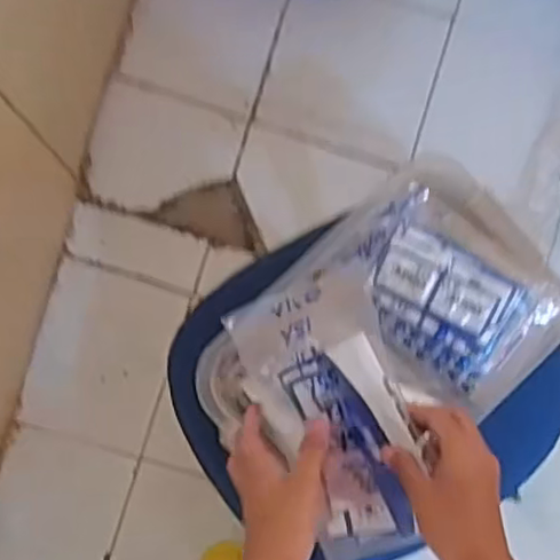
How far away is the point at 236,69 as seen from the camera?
1.38 metres

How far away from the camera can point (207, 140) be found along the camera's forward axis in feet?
4.50

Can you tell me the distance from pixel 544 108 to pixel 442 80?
18.6 centimetres

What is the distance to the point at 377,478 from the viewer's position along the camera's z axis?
51.3 cm

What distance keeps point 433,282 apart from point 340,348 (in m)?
0.22

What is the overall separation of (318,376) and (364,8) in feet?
3.29

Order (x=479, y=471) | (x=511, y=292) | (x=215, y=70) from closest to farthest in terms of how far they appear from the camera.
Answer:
(x=479, y=471), (x=511, y=292), (x=215, y=70)

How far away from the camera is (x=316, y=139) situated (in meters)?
1.34

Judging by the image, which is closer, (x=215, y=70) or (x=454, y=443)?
(x=454, y=443)

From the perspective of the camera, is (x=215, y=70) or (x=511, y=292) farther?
(x=215, y=70)

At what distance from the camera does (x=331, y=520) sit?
532mm

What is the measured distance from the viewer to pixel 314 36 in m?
1.37

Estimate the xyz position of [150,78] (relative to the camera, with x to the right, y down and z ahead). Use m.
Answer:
(-0.214, -0.334, 1.375)

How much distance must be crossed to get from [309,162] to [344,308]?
0.64 m

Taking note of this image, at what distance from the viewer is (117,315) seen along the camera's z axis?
51.44 inches

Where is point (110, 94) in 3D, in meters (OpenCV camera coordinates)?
(-0.279, -0.303, 1.360)

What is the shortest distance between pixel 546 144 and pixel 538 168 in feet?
0.16

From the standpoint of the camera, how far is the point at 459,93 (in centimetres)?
137.5

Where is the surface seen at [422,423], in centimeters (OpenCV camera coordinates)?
(9.3, 9.4, 48.7)

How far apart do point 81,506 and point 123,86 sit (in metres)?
0.71

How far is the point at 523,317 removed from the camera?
26.78 inches

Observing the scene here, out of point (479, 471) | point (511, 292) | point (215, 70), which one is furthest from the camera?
point (215, 70)
